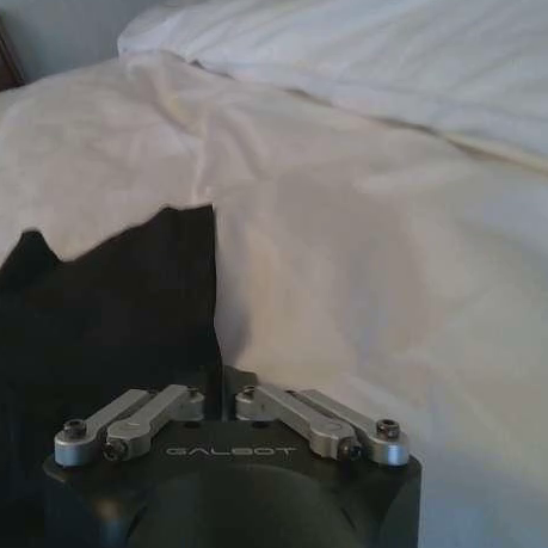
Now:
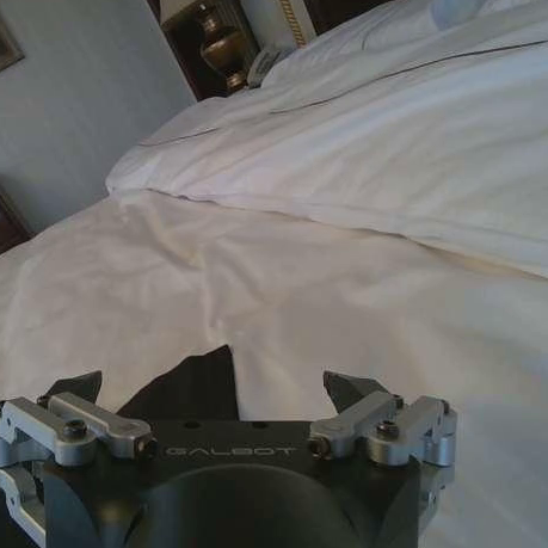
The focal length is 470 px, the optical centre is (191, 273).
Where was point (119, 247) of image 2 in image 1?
[117, 102]
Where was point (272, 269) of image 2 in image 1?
[278, 145]
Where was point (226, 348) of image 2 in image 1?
[209, 208]
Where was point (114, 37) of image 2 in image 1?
out of view
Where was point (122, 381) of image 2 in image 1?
[89, 230]
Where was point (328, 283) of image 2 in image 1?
[338, 166]
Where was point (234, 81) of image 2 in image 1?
out of view
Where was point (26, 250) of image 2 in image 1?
[17, 93]
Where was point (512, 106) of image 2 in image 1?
out of view
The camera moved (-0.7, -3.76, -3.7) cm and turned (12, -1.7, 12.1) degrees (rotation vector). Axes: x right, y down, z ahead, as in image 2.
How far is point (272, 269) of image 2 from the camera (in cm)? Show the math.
In image 1: (278, 145)
Lens distortion: small
With the camera's turn undone = (278, 145) rotated by (-12, 1.7, -12.1) degrees = (271, 229)
Disparity in y = 229 - 269 = -40 px
Pixels from centre = 229 - 273 = -44 px
Depth = (focal length · move down - pixels from centre · move ahead) / disparity = (470 · (-3.76) - (-44) · (-3.7)) / (-40) = (-1767.2 - 162.8) / (-40) = -1930 / (-40) = 48.2 cm
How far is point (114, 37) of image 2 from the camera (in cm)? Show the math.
In image 1: out of view, so can't triangulate
Estimated depth ≈ 321.6 cm
